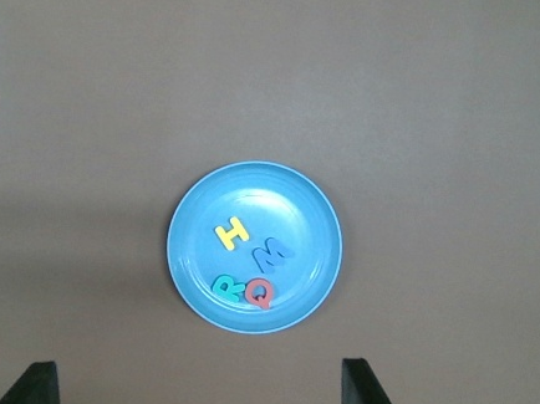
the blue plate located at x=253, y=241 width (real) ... 19.6 centimetres.
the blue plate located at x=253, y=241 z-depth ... 55.8 centimetres.
